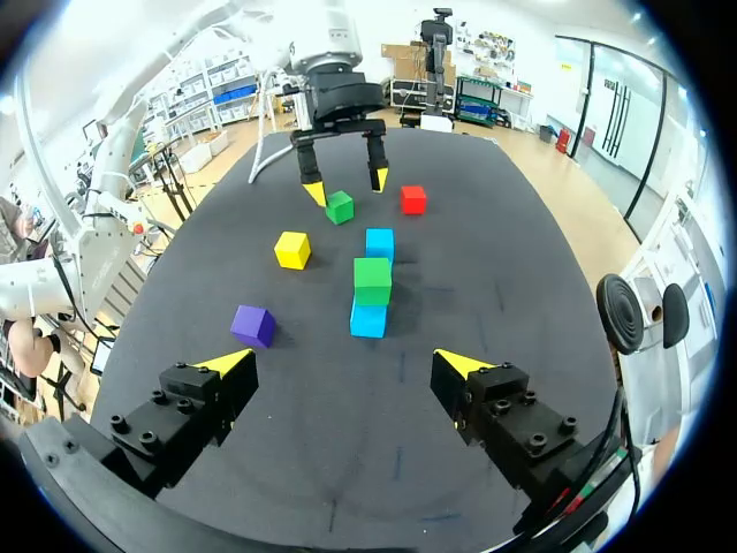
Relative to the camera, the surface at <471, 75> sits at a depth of 269.2 cm.
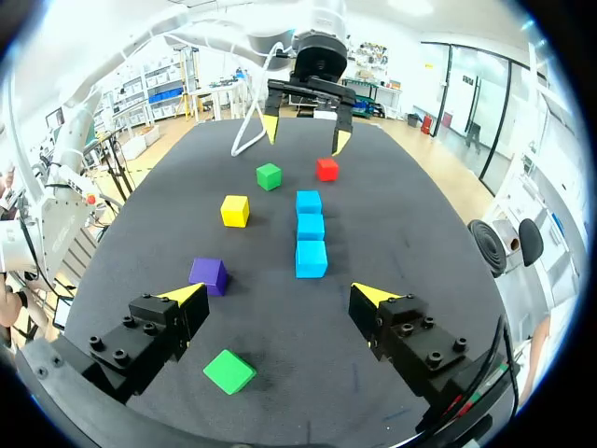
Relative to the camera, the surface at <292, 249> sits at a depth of 23.9 cm.
